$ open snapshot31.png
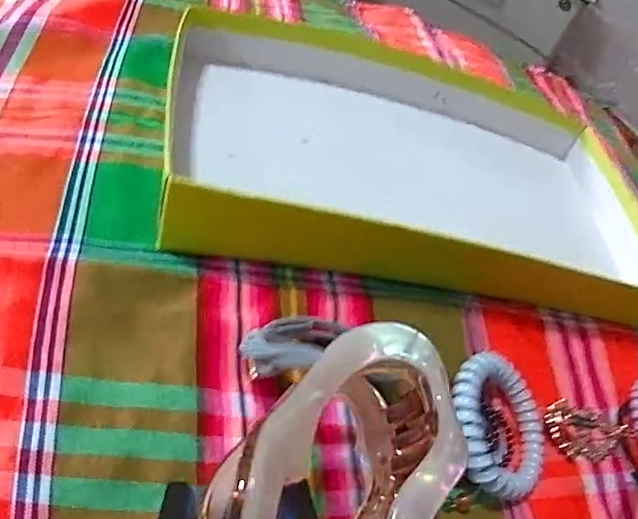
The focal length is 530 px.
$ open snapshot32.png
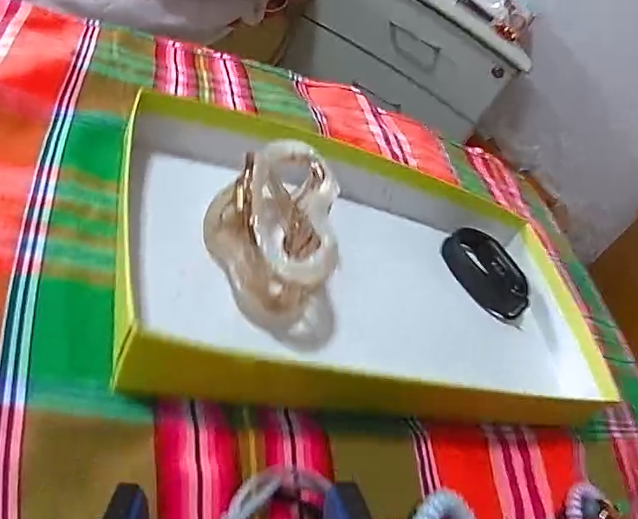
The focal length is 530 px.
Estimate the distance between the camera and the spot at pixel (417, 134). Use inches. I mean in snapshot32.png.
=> Roughly 17.6 inches
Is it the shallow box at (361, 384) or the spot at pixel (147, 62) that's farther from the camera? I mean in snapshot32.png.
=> The spot at pixel (147, 62)
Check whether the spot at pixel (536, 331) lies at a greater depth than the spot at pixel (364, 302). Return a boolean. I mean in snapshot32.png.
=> True
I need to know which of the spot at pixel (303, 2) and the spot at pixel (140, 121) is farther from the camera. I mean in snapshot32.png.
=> The spot at pixel (303, 2)
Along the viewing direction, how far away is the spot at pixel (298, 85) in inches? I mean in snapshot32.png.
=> Roughly 16.0 inches
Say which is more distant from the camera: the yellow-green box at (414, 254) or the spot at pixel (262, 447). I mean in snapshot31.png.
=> The yellow-green box at (414, 254)
